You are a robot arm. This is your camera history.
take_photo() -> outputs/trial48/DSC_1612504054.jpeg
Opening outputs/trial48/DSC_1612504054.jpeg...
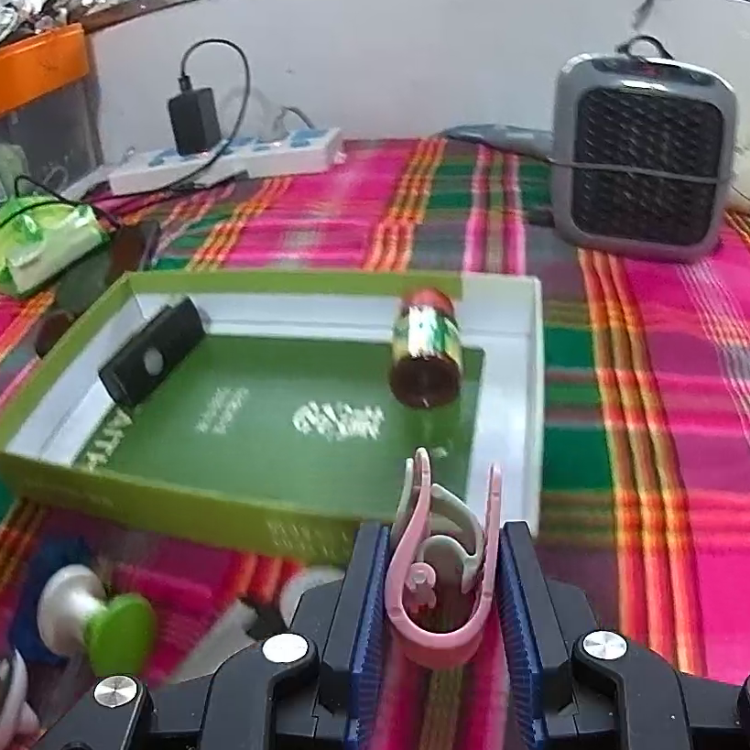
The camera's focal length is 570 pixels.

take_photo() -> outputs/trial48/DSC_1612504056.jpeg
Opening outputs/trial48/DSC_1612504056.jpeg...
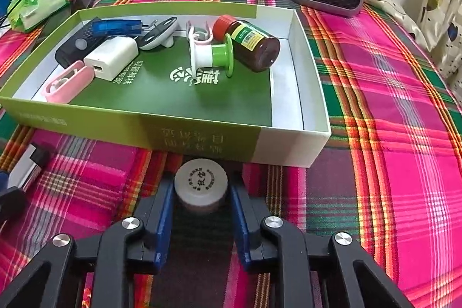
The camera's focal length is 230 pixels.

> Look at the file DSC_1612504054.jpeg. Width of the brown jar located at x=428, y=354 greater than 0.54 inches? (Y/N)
Y
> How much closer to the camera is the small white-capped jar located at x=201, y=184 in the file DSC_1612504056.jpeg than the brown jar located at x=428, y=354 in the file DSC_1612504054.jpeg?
4.7 inches
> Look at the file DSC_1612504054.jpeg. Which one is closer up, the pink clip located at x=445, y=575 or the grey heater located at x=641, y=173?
The pink clip
